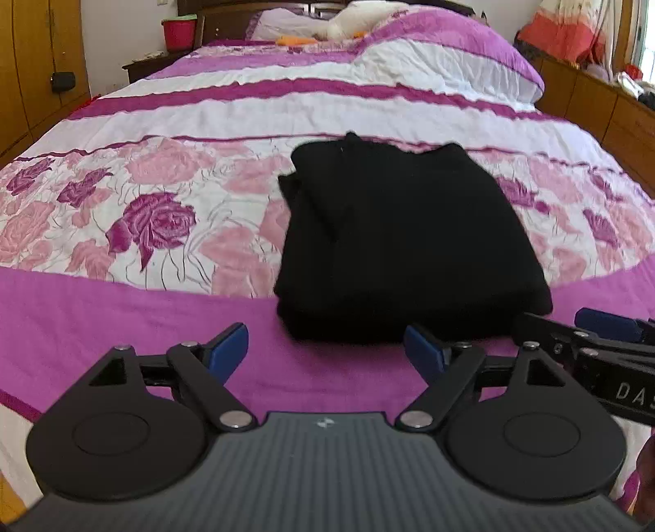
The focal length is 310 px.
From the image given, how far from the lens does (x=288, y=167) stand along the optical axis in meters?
0.345

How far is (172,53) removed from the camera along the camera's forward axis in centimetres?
152.6

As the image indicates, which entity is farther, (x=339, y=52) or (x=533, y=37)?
(x=533, y=37)

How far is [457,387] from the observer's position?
0.071 meters

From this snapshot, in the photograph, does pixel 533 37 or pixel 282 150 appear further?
pixel 533 37

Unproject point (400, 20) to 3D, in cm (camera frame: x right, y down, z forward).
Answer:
(31.2, -100.6, 99.1)

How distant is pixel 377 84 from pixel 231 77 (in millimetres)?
418

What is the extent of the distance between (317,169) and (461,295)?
0.162 m

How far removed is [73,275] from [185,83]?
809 millimetres

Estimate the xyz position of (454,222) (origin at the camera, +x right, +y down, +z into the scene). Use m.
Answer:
(0.095, -0.026, 0.214)

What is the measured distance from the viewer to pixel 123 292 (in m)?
0.206

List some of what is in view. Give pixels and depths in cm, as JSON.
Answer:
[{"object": "black garment", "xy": [409, 245], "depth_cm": 19.4}, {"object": "wide bed", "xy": [122, 102], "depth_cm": 62.6}, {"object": "bedspread", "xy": [172, 228], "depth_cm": 25.6}]

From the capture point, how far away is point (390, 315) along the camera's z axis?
0.176 metres

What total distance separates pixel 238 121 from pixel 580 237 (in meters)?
0.533

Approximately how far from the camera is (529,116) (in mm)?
678

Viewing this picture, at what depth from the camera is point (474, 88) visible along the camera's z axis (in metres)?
0.848

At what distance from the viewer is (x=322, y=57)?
3.293 feet
